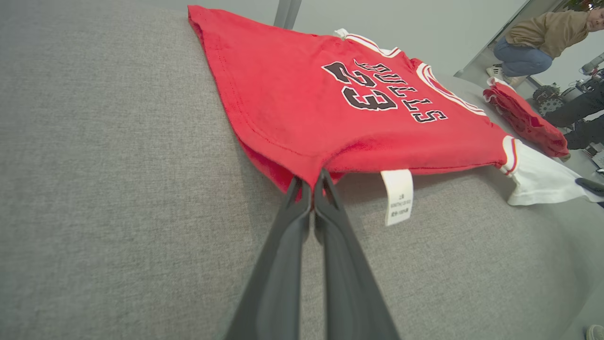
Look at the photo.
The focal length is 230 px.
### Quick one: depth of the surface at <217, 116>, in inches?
Approx. 7.3 inches.

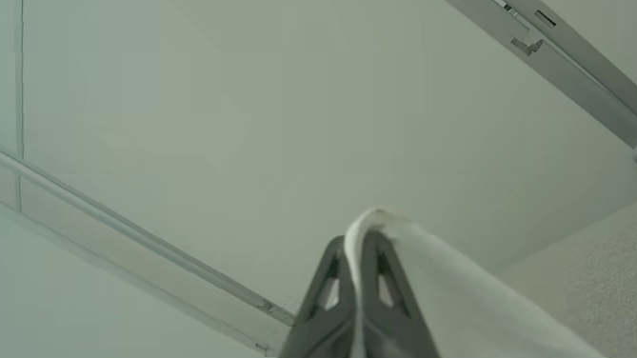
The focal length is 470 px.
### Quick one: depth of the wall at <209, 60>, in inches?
Approx. 31.2 inches.

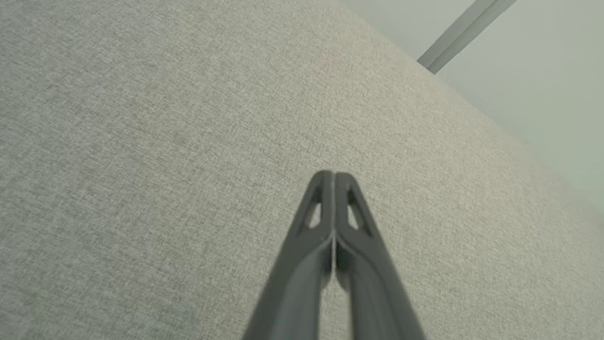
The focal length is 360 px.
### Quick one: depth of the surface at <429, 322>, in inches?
Approx. 8.6 inches.

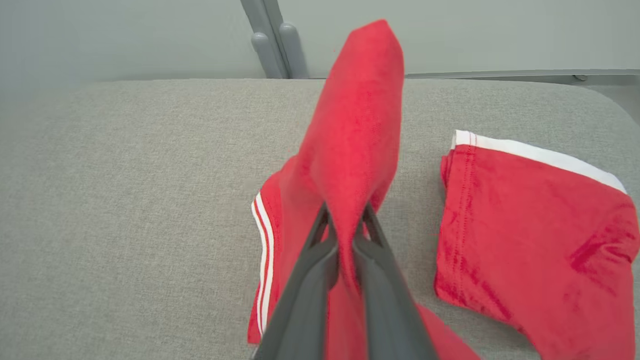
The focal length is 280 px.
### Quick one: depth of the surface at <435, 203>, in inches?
Approx. 10.2 inches.

